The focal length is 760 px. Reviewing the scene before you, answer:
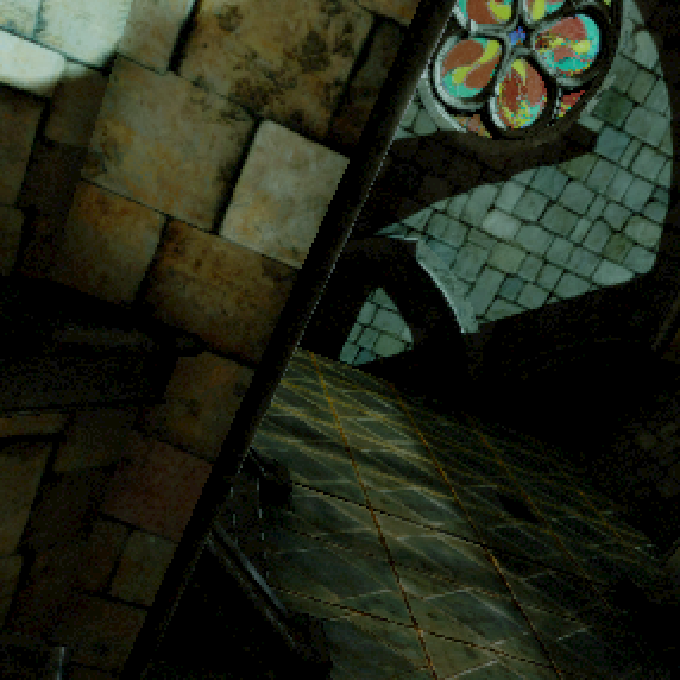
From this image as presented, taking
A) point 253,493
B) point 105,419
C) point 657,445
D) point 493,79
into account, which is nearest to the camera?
point 105,419

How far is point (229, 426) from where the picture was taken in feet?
10.0

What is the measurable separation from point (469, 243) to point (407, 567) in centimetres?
637

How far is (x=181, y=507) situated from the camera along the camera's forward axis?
3133 millimetres

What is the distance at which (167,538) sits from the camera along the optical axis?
317 centimetres

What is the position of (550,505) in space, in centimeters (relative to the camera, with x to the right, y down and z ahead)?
(285, 235, 1048)

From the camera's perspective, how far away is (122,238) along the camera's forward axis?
2.74m

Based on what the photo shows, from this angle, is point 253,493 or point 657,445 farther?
point 657,445

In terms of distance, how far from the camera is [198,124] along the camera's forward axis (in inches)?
105

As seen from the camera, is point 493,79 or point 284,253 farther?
point 493,79

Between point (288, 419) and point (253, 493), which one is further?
point (288, 419)

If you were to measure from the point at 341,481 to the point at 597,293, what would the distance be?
259 inches

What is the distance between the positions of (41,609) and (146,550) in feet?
1.73

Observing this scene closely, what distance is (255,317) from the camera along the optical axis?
292cm

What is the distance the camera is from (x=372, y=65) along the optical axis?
272 centimetres

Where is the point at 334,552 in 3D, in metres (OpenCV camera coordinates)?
(-0.07, 1.94, 6.59)

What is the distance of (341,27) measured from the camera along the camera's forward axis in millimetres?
2663

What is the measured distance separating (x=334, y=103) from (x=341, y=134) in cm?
10

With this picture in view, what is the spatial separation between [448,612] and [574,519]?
4.43m

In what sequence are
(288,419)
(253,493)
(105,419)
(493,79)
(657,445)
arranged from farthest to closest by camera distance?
(657,445)
(493,79)
(288,419)
(253,493)
(105,419)

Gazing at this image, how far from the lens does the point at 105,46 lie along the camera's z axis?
99.1 inches

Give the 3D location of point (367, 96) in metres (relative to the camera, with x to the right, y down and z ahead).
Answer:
(0.07, -0.78, 2.74)

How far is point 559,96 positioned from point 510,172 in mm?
1159
